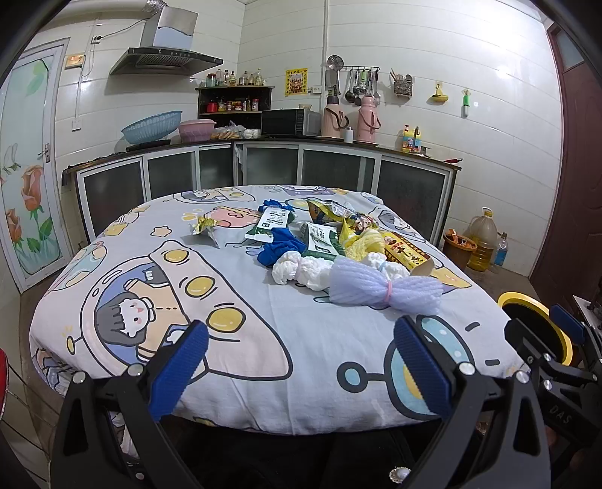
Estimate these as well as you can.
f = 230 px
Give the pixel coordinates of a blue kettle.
No blue kettle visible.
Tell me the distance from the viewpoint to the point at x=379, y=287. [centimetres]
27.2
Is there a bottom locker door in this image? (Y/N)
N.
What's the z-distance of the point at x=128, y=258 from the camera, in centimetres?
33.4
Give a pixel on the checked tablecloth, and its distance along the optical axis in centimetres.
Not in the image.
Locate the cartoon-print tablecloth and estimate the distance from the camera (centimetres).
x=211, y=263, 35.6 centimetres
